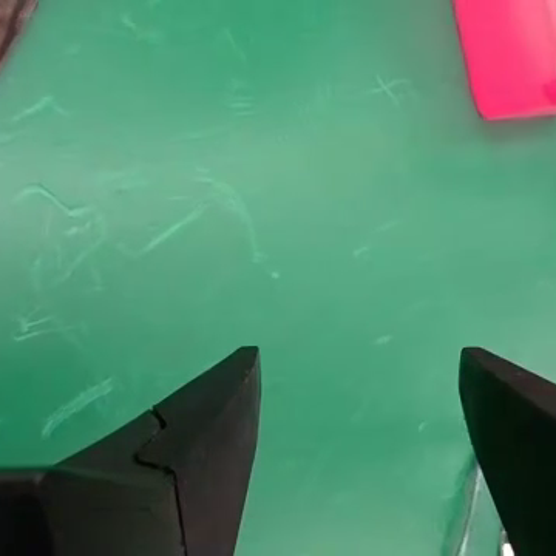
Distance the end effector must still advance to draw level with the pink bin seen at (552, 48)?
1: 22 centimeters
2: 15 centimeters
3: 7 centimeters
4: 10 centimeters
1: 22 centimeters
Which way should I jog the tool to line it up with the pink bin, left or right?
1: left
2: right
2: right
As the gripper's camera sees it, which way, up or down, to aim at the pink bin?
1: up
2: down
1: up
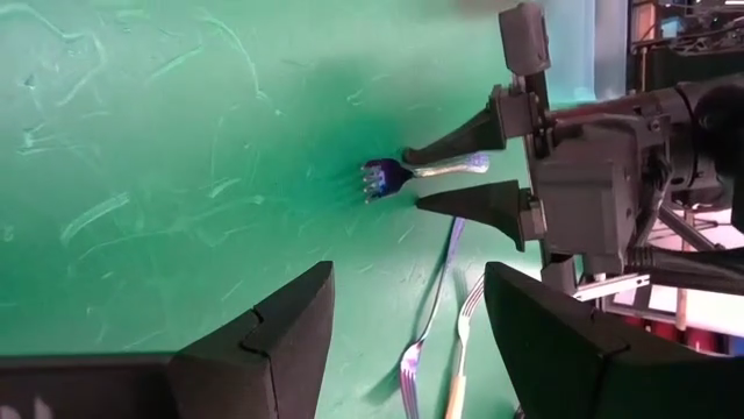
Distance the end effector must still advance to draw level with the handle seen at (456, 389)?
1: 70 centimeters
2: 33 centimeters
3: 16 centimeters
3: 16 centimeters
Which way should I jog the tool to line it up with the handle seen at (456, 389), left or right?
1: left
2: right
2: right
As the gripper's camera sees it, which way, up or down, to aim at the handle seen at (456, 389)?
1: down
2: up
1: down
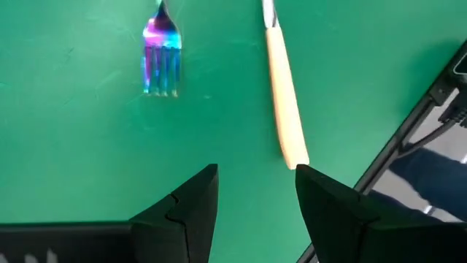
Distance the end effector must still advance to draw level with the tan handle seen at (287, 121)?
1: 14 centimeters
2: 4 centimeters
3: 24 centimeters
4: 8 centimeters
4: 8 centimeters
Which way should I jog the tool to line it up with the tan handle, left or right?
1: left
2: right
2: right
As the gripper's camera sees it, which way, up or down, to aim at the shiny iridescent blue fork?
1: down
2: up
2: up
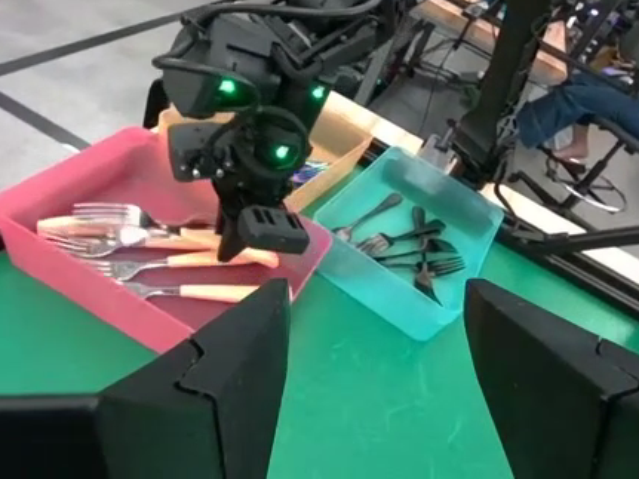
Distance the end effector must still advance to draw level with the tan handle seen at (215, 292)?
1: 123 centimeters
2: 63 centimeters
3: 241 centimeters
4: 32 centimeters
4: 32 centimeters
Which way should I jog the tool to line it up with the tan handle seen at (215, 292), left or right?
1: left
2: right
1: left
